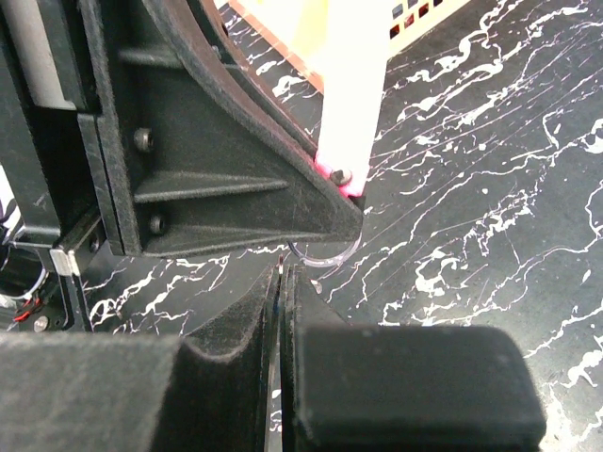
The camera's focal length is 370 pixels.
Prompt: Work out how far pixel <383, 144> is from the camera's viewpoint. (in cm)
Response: ~39.2 cm

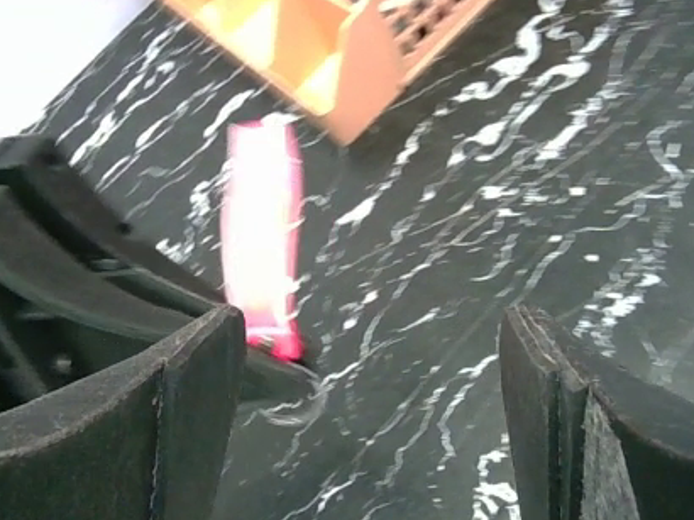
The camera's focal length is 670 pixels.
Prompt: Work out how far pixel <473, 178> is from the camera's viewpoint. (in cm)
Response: ~45.8 cm

